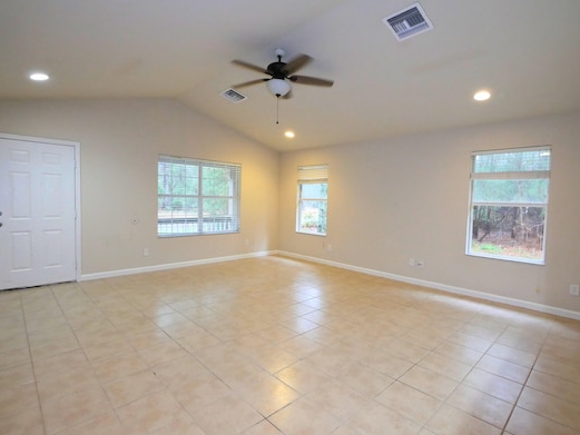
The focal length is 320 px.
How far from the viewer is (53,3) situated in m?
2.07

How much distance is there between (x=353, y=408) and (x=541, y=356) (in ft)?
6.60

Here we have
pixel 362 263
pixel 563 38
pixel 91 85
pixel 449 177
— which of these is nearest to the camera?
pixel 563 38

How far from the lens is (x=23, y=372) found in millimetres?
2369

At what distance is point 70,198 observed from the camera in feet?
15.1

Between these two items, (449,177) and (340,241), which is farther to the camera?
(340,241)

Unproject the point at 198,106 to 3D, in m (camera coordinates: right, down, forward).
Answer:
(-1.67, -2.02, 5.73)

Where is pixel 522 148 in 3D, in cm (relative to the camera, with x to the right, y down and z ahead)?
(296, -88, 420)

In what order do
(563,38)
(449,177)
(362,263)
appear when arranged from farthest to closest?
(362,263) > (449,177) > (563,38)

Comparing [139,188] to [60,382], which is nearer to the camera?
[60,382]

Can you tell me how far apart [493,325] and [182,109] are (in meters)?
5.65

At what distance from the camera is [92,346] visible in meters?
2.79

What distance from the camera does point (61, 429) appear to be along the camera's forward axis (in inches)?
71.0

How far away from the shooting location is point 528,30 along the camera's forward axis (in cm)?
270

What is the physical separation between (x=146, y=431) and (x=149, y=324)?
1619 millimetres

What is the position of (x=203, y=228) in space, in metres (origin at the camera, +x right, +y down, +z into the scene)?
(-1.74, 0.22, 6.30)

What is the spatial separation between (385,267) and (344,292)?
4.17 ft

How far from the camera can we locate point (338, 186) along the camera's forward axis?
20.6ft

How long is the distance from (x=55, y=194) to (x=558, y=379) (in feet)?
19.6

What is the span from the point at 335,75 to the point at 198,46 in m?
1.62

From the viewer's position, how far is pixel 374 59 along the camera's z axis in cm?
345

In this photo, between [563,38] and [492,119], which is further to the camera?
[492,119]

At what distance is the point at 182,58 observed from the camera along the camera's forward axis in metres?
3.58
